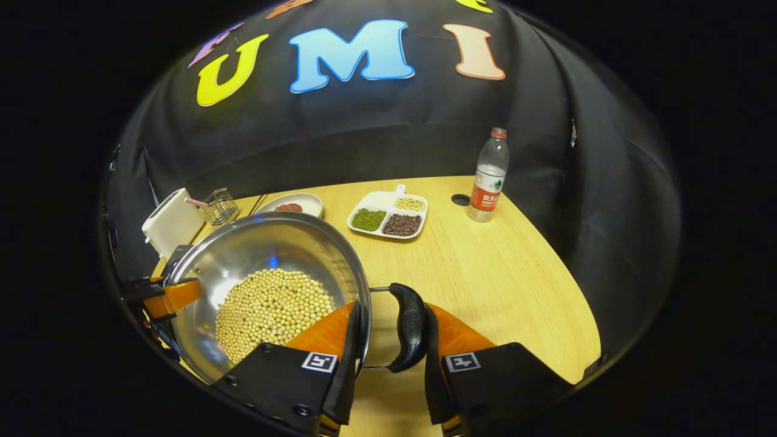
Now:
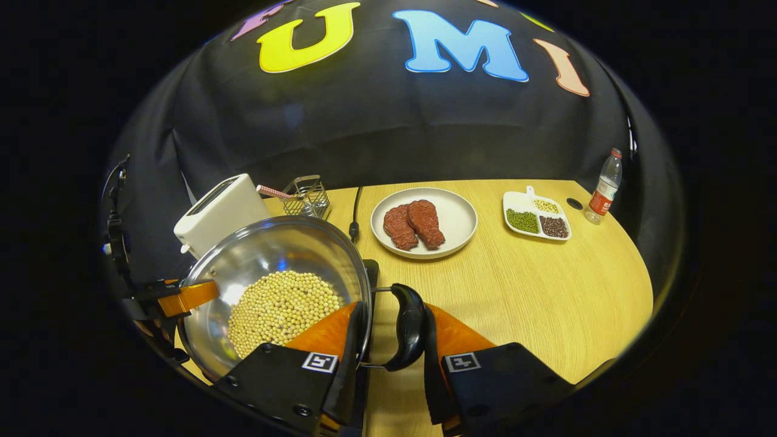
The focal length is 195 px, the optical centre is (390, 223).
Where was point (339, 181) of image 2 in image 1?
[253, 190]
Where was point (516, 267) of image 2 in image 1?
hidden
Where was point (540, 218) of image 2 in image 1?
[391, 216]
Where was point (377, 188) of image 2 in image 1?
[276, 195]
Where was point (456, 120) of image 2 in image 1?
[333, 130]
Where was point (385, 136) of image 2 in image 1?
[279, 151]
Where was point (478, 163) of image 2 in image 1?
[360, 167]
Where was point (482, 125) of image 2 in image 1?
[359, 130]
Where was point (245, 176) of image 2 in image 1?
[183, 190]
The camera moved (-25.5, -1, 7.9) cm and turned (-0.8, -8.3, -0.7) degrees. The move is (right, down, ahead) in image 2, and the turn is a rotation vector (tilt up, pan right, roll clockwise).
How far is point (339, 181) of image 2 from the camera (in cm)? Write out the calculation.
Same point in image 1: (253, 190)
Lens distortion: too large to triangulate
Depth by eye ≈ 55.8 cm
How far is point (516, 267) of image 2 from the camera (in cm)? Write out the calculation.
Same point in image 1: hidden, so can't triangulate
Depth by eye ≈ 27.1 cm
